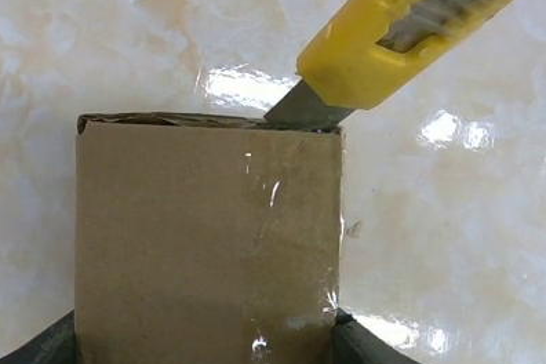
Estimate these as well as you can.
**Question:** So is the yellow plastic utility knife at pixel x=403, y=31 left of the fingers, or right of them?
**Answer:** right

